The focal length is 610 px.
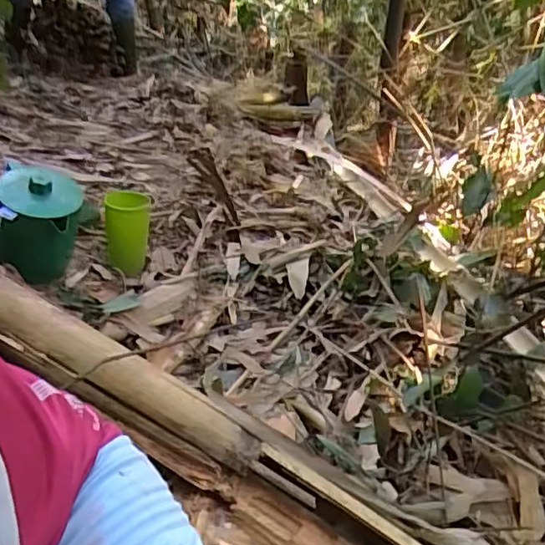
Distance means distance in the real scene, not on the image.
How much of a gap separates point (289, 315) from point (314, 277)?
0.16 m

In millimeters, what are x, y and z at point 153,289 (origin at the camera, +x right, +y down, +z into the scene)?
(-200, 29, 1010)

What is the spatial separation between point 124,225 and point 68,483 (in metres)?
0.76

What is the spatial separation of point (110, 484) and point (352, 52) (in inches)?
91.94

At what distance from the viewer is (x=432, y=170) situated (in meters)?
2.44

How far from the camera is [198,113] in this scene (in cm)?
227.2

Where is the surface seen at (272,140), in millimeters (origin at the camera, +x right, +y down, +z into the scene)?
(-2, -463, 2134)

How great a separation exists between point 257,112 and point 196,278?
5.447 ft

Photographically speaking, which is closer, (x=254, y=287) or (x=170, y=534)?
(x=170, y=534)

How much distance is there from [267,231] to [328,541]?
2.336 ft

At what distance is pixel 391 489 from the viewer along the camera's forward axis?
735 millimetres

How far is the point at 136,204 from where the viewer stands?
1028 millimetres

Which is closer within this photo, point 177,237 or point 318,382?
point 318,382

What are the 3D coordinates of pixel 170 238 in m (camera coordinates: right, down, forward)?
(-0.203, -0.067, 1.200)

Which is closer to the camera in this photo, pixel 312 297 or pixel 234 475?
pixel 234 475

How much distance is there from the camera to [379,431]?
79.4cm

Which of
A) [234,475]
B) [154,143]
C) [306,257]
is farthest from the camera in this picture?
[154,143]

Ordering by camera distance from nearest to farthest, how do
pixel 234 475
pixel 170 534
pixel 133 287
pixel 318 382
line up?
pixel 170 534, pixel 234 475, pixel 318 382, pixel 133 287

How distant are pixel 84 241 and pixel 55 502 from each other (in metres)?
0.90

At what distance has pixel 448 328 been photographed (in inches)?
38.44

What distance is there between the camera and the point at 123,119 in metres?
2.44

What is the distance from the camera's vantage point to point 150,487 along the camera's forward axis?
336 millimetres

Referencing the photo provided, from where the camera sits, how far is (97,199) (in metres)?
1.32
